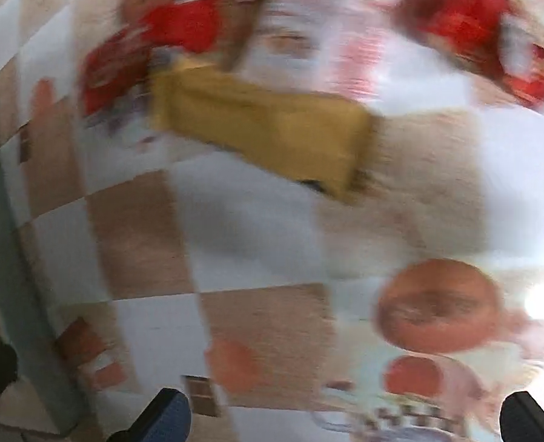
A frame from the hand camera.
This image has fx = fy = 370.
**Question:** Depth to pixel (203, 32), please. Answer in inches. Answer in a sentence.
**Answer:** The z-distance from the camera to pixel (203, 32) is 6 inches.

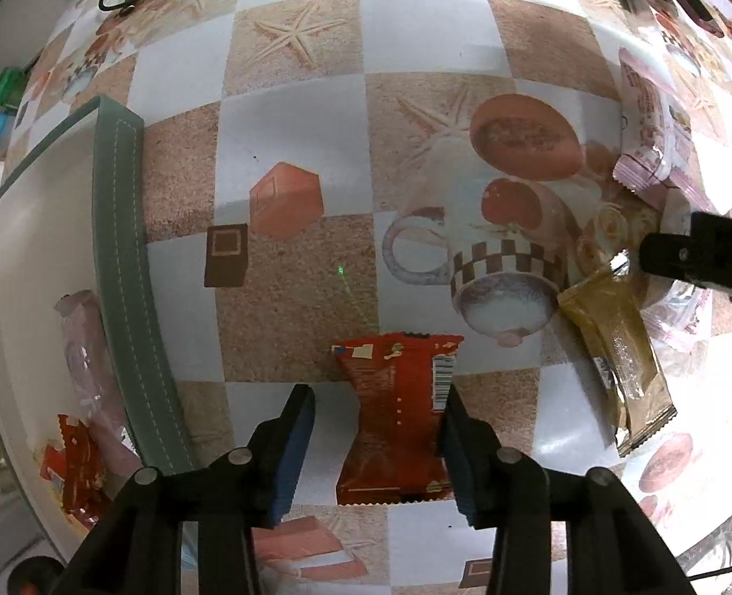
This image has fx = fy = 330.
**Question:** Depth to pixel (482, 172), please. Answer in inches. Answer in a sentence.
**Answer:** The z-distance from the camera to pixel (482, 172) is 4 inches.

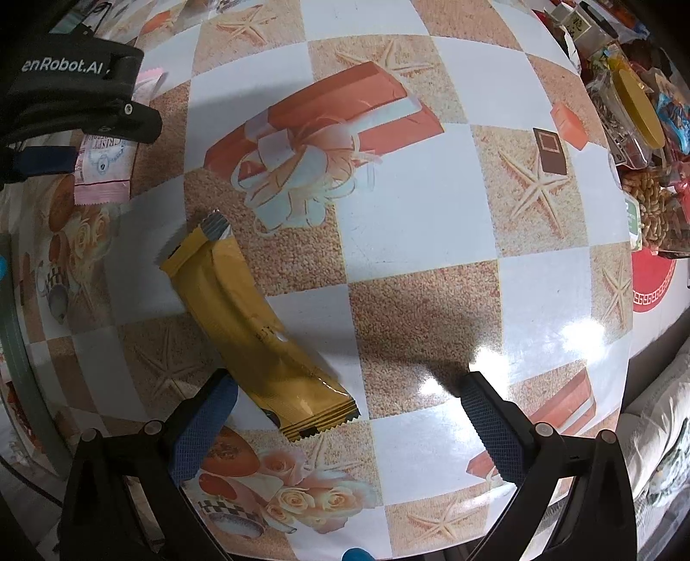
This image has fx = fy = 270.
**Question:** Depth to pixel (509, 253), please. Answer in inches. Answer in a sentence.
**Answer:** The z-distance from the camera to pixel (509, 253) is 4 inches.

